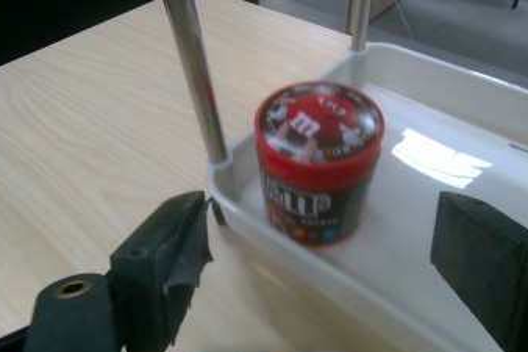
The physical width of the red-rimmed lid comes out to 6.5 cm.
The camera is separated from the red-rimmed lid by 18.0 cm.
